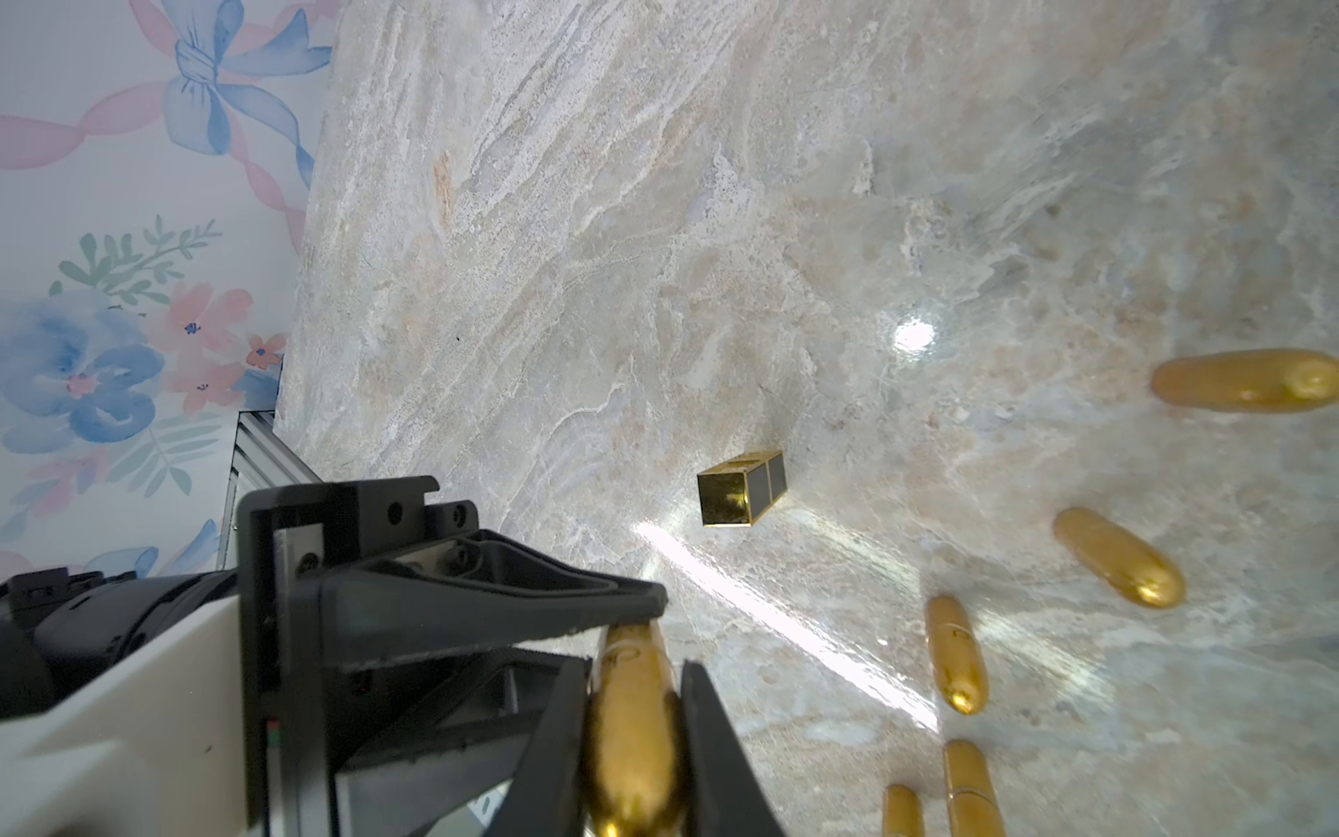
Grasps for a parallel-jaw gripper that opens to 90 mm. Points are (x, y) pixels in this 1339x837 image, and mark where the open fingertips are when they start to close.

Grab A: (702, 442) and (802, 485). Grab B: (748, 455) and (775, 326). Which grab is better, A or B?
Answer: A

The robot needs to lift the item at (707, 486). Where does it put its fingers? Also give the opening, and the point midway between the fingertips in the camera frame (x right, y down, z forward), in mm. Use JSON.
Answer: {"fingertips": [[740, 557], [747, 413]], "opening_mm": 67, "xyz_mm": [51, 31, 231]}

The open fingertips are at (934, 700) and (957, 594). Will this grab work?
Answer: Yes

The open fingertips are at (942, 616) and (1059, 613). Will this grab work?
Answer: No

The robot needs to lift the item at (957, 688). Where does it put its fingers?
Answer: [[900, 649], [1007, 651]]

